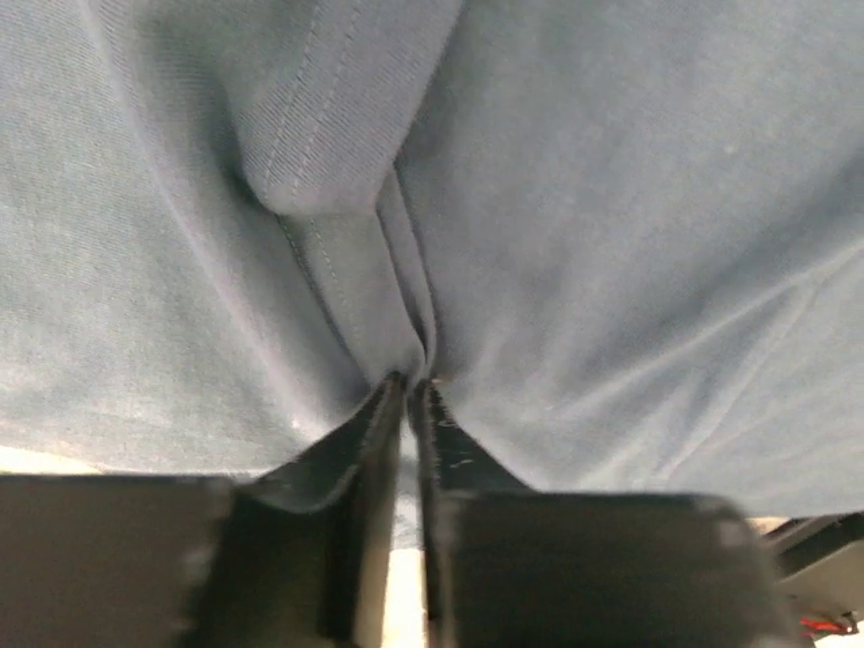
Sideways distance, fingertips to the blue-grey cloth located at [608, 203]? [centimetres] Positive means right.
4.7
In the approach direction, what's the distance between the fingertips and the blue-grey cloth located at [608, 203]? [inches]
0.8
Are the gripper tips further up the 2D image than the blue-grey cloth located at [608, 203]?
no
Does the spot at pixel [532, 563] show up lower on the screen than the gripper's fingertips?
yes
